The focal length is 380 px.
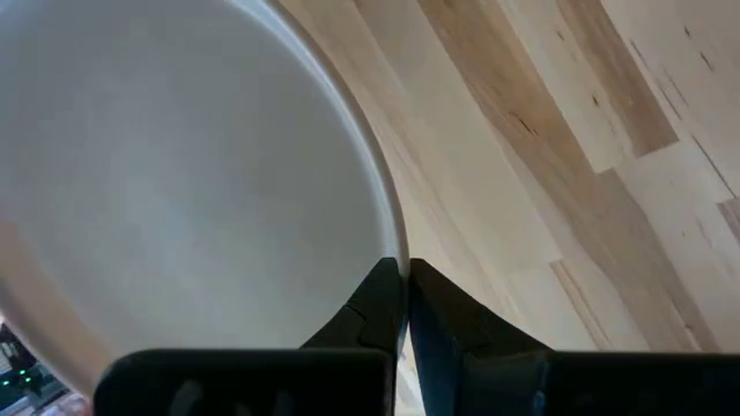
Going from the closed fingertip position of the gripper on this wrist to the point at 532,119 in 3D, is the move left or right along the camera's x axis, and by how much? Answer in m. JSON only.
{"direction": "right", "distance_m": 0.095}

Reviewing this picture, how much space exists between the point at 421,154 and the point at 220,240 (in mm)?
200

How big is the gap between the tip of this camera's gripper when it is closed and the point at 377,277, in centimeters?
2.2

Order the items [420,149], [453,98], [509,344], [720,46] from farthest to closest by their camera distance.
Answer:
[420,149], [453,98], [720,46], [509,344]

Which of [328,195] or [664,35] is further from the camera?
[664,35]

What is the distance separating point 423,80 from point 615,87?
0.411 feet

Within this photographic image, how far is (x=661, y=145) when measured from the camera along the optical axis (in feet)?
0.688

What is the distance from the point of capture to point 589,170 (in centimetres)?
23.6

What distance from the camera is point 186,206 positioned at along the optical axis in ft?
0.461

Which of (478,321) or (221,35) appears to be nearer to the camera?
(478,321)

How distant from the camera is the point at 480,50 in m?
0.250

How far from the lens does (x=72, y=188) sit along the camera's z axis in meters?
0.147

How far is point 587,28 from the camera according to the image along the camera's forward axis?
0.211 m

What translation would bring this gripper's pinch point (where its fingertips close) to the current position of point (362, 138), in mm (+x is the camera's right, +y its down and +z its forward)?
(-13, -39, -9)

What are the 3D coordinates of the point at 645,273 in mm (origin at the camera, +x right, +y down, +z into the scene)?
(175, 40, 237)

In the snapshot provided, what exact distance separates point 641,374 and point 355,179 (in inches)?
3.32

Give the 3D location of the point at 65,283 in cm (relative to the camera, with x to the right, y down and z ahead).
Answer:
(-13.4, 3.2, 16.1)

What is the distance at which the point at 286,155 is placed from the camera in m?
0.120

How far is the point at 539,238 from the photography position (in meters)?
0.271

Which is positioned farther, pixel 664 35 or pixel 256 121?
pixel 664 35

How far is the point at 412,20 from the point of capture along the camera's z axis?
10.68 inches

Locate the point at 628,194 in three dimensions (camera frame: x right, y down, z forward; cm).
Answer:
(15.7, -1.0, 22.8)

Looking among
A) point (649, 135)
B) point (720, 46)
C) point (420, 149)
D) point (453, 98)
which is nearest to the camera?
point (720, 46)

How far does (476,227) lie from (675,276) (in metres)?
0.128

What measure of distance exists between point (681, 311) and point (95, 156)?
12.77 inches

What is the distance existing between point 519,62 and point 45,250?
271 mm

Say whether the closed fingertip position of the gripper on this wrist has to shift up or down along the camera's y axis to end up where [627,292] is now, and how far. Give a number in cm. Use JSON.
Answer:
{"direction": "down", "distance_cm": 3.6}
